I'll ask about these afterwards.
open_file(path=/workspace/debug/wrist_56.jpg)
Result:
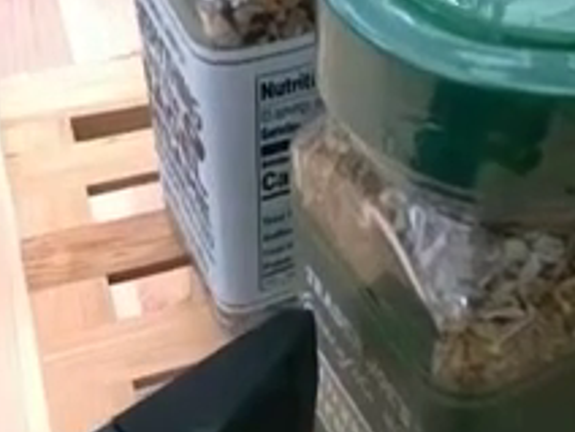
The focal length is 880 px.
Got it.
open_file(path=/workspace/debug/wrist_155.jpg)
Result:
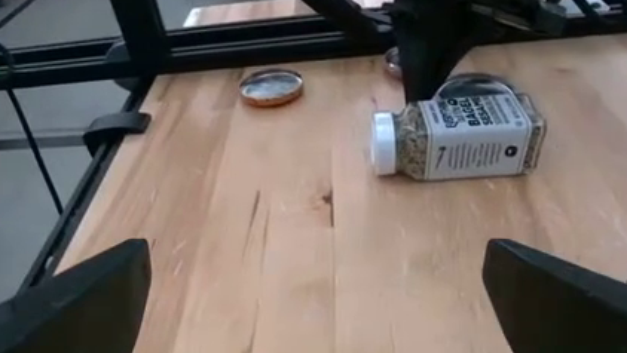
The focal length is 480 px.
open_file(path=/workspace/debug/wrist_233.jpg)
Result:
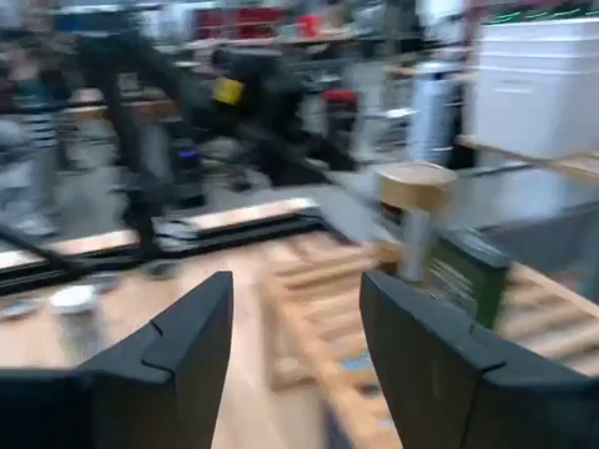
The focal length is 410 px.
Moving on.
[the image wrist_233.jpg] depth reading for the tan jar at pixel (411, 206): 34.8 centimeters
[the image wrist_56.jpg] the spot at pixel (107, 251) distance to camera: 19.8 centimeters
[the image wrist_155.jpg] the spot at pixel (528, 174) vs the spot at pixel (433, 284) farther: the spot at pixel (528, 174)
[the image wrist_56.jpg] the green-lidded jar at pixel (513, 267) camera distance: 8.3 centimeters
